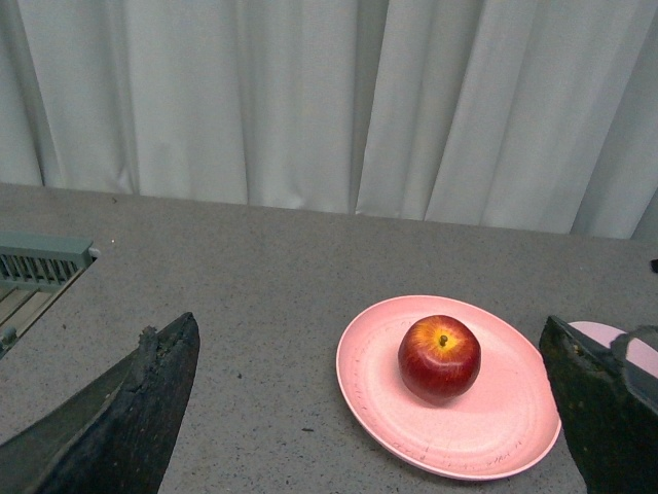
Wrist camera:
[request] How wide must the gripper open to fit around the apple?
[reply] about 7.5 centimeters
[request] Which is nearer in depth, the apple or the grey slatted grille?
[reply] the apple
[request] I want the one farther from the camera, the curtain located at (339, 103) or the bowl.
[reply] the curtain
